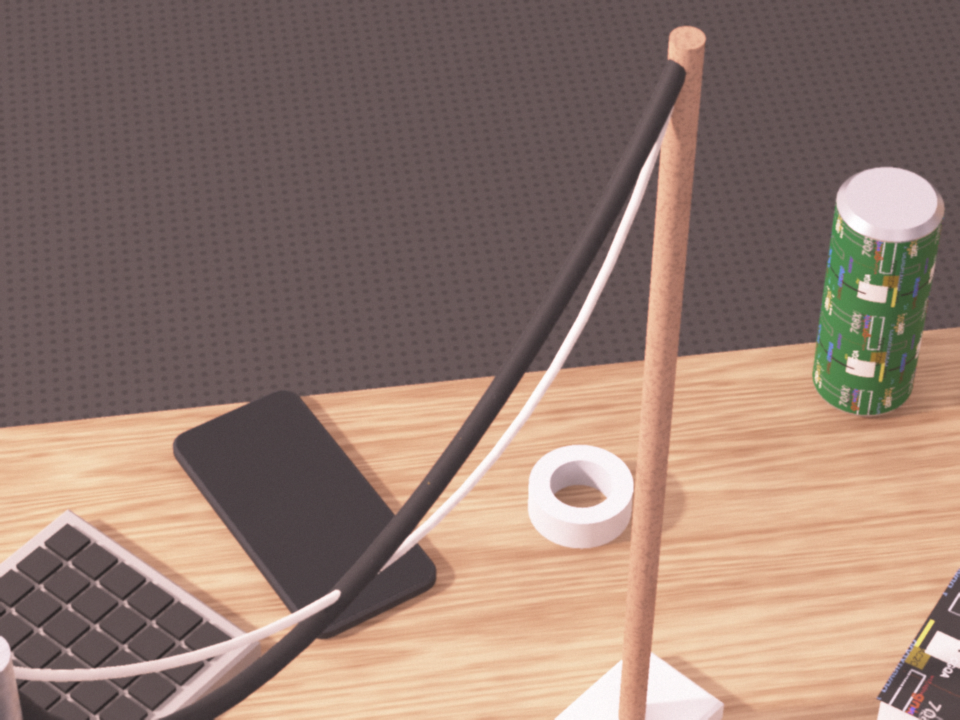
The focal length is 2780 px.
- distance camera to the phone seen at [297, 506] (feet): 5
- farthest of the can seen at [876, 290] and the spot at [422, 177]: spot at [422, 177]
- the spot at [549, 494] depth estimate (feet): 5
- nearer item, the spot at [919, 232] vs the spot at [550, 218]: spot at [919, 232]
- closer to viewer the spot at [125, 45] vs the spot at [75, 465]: spot at [75, 465]
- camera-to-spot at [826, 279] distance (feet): 5
